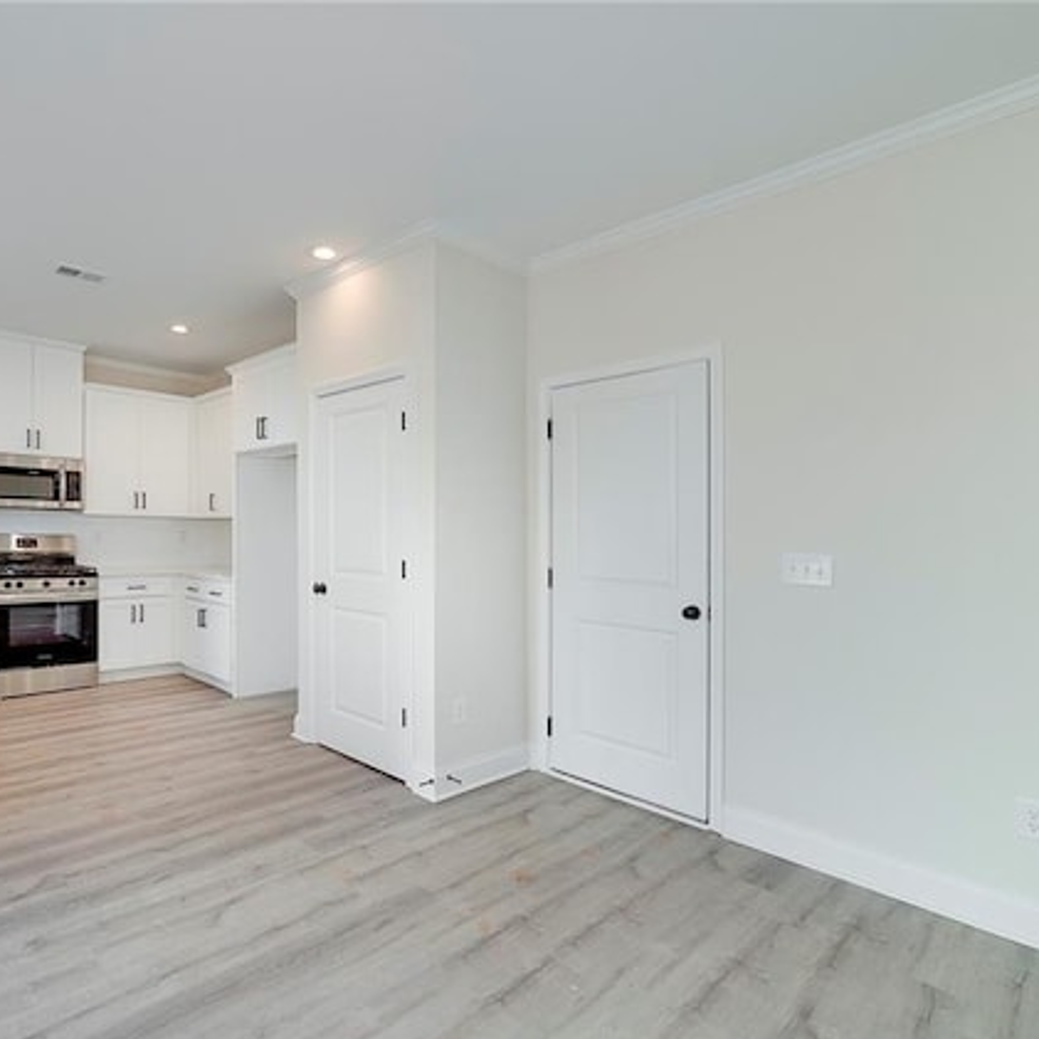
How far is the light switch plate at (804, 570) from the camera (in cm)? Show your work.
Endpoints: (781, 569), (834, 571)
True size ~ 21.1 cm
Size in pixels = sqrt((834 - 781)**2 + (571 - 569)**2) = 53 px
Focal length ~ 690 px
Depth = focal length * true size / size in pixels = 690 * 21.1 / 53 = 274.7 cm
